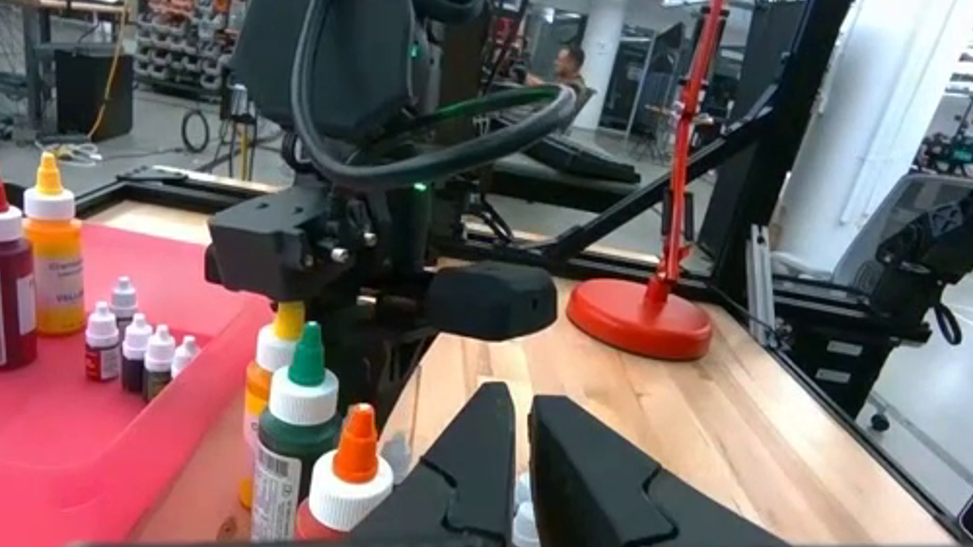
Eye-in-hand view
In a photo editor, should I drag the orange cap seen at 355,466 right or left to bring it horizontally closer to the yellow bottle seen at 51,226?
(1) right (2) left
2
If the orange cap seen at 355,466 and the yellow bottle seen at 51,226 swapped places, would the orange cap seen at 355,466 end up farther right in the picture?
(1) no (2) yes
1
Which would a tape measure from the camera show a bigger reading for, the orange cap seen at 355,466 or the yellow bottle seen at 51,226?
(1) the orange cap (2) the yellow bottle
2
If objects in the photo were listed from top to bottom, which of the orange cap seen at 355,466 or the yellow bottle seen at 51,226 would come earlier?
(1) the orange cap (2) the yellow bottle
2
